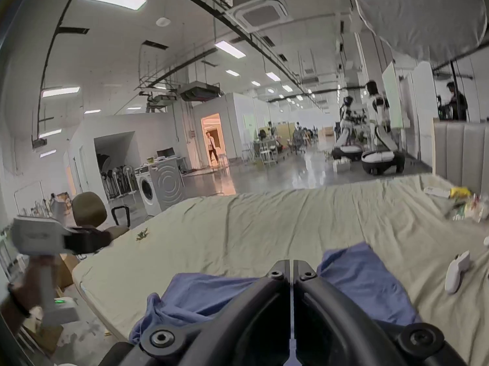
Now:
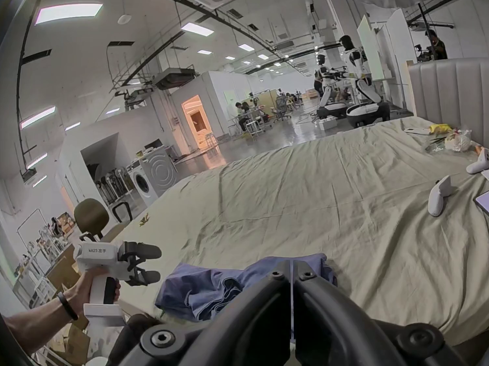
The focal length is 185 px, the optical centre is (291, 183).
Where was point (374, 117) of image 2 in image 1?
[388, 165]
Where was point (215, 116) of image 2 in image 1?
[231, 138]
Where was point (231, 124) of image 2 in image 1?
[245, 148]
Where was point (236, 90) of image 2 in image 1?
[256, 116]
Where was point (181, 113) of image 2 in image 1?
[199, 128]
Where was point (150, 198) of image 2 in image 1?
[152, 207]
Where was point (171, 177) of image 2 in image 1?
[177, 190]
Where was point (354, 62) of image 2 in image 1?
[376, 108]
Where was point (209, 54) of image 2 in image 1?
[236, 76]
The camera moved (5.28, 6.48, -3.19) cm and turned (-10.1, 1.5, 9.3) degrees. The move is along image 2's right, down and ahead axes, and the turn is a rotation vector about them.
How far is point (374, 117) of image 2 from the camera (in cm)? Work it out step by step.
In image 1: (388, 165)
Lens distortion: too large to triangulate
Depth by eye ≈ 263.2 cm
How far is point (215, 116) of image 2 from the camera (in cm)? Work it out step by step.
In image 1: (231, 138)
Lens distortion: too large to triangulate
Depth by eye ≈ 698.7 cm
